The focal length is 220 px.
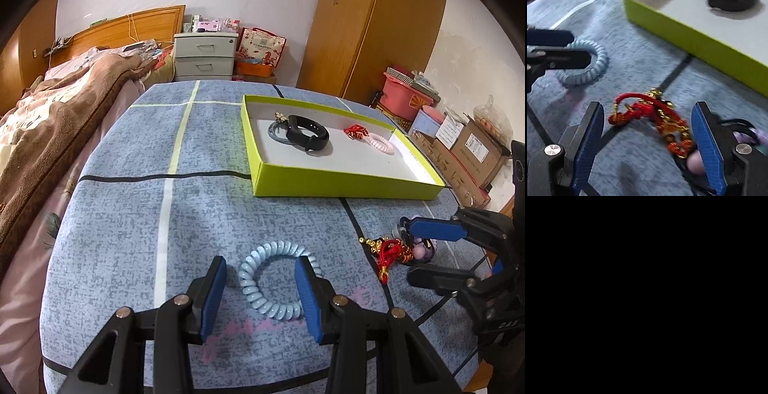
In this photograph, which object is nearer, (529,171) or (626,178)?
(529,171)

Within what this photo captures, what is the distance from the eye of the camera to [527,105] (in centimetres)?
17.6

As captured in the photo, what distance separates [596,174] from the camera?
0.139 m

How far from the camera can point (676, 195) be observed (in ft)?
0.417

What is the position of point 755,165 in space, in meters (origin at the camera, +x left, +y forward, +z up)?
(-0.039, 0.072, -0.027)

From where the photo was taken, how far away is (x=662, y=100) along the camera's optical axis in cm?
16.3

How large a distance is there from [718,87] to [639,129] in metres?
0.067

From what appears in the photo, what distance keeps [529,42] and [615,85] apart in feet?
0.330

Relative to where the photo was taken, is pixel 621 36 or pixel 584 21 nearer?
pixel 621 36

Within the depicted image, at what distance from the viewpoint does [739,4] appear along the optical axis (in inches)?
7.57

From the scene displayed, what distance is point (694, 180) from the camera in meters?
0.126

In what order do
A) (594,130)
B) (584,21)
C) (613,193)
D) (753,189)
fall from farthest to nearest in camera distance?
(584,21), (613,193), (594,130), (753,189)

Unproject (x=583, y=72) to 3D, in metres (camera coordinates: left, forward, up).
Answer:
(0.055, 0.182, 0.021)

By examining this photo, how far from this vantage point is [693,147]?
13.4 cm

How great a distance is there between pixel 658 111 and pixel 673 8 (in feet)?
0.422

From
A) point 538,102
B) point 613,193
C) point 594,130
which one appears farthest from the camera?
point 538,102

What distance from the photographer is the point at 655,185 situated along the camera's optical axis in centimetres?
13.2

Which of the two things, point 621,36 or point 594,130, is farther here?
point 621,36

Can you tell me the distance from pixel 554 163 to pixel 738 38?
179 mm

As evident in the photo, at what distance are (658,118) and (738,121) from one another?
0.181 feet

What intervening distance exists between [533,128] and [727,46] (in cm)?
16.3

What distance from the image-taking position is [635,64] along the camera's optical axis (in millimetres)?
187

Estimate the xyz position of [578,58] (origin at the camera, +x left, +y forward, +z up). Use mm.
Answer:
(58, 175, 32)
